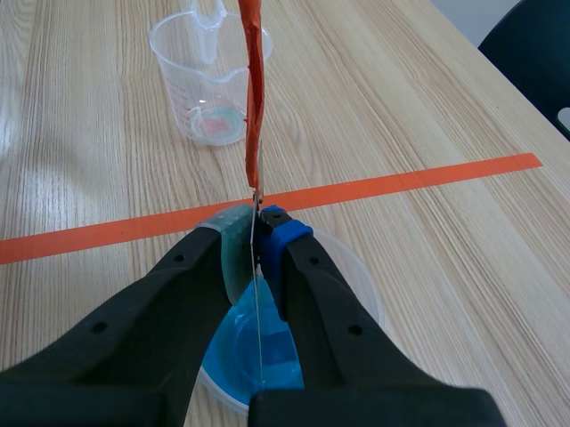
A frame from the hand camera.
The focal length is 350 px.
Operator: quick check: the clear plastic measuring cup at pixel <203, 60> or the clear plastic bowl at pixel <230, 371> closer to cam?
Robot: the clear plastic bowl
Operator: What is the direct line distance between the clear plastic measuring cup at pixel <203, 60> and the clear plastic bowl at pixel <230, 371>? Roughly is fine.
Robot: 26cm
